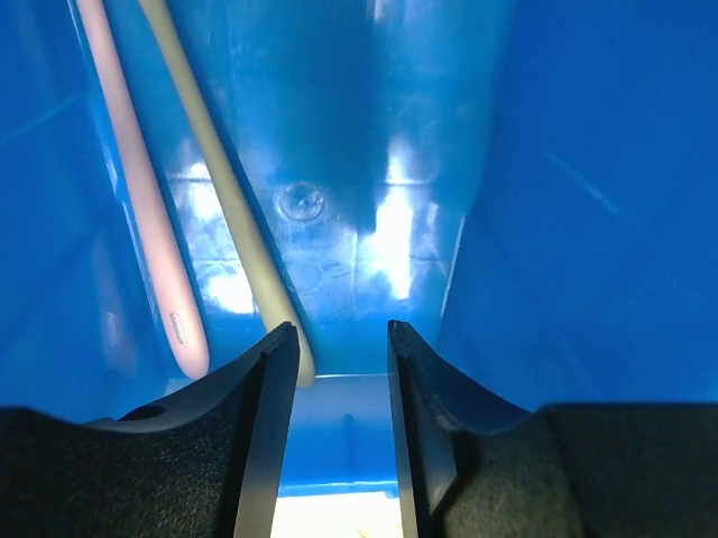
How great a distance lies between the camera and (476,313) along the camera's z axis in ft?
0.545

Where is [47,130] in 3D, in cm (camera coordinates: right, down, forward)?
(-8.4, -3.8, 11.5)

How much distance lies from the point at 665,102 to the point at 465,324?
0.375ft

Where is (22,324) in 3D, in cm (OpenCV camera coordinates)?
(-8.6, 1.2, 11.0)

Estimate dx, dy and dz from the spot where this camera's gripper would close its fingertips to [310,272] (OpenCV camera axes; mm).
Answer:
(-14, -19, 30)

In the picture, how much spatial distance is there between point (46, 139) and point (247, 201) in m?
0.061

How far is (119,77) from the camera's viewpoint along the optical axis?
129mm

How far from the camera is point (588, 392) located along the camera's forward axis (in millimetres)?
100

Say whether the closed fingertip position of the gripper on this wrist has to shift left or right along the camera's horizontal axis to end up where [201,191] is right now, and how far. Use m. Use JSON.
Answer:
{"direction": "left", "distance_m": 0.050}

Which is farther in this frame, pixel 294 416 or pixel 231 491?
pixel 294 416

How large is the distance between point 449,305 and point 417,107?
87mm

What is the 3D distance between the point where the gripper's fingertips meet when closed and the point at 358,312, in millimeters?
46

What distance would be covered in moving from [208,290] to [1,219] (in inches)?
3.31

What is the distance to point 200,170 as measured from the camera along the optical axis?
15.1cm

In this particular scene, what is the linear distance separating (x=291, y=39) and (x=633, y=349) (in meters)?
0.122

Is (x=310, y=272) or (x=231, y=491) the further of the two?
(x=310, y=272)

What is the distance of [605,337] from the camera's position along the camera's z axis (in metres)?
0.094

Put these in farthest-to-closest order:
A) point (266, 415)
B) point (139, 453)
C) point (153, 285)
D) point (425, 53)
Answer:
point (153, 285) > point (425, 53) > point (266, 415) > point (139, 453)

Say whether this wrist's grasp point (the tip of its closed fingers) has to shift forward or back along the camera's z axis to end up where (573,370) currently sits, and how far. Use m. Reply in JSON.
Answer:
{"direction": "back", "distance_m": 0.044}

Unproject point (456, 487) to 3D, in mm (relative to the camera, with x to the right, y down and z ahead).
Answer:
(12, 27, 56)

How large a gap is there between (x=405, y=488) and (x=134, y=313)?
0.409 ft

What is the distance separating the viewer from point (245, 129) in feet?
0.473

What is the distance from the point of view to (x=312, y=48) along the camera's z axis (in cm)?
13.2

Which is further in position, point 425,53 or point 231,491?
point 425,53

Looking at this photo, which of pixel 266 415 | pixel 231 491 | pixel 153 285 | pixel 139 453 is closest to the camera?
pixel 139 453

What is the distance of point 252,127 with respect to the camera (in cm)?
14.4

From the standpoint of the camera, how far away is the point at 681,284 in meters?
0.075
